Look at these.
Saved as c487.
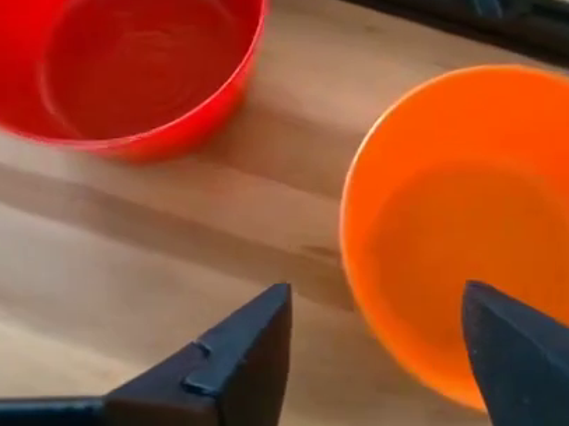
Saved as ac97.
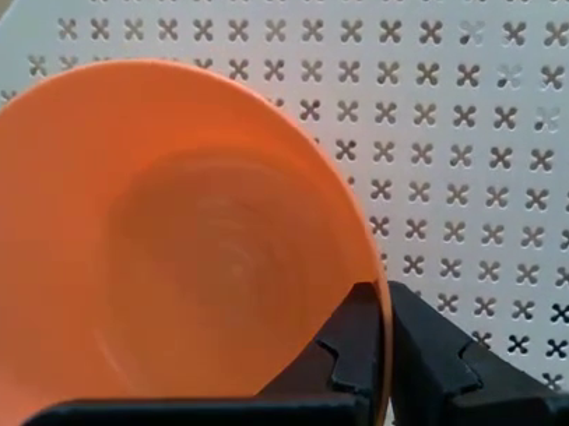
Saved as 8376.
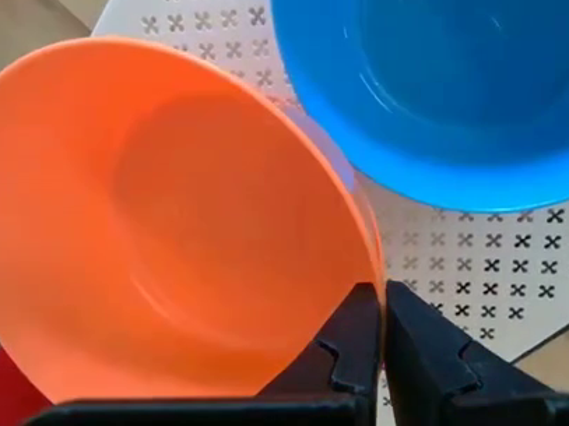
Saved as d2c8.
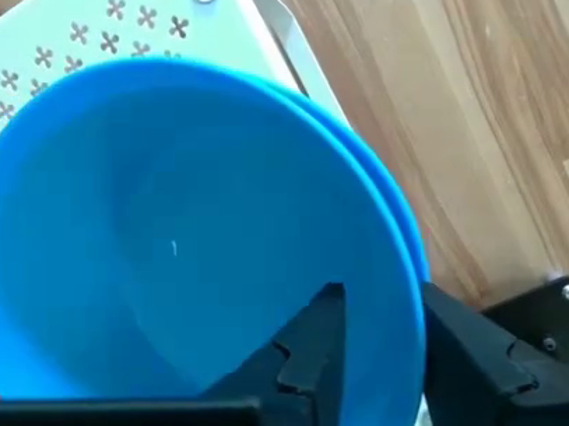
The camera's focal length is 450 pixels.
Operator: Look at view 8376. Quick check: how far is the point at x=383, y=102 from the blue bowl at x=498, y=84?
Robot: 40 mm.
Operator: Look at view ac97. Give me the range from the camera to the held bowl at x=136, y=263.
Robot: 158 mm.
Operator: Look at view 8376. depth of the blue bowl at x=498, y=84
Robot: 150 mm.
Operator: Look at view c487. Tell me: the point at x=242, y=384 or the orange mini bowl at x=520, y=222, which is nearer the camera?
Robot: The point at x=242, y=384.
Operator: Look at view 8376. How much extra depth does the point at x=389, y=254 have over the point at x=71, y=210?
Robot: 42 mm.
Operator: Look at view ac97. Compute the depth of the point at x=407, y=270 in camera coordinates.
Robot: 143 mm.
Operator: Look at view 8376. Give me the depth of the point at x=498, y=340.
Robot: 190 mm.
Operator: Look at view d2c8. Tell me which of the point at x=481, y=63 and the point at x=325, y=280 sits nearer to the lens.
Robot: The point at x=325, y=280.
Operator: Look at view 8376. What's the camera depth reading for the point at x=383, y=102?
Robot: 162 mm.
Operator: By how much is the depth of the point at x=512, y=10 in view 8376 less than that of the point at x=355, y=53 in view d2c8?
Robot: 154 mm.
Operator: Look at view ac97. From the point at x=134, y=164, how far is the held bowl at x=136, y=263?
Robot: 34 mm.
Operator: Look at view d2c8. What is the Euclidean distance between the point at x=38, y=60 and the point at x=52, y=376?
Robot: 110 mm.
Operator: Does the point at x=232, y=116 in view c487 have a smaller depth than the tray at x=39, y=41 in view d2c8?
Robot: No.
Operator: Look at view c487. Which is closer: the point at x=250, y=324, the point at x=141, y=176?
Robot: The point at x=250, y=324.
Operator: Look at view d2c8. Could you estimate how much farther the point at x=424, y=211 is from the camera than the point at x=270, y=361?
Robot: 240 mm.
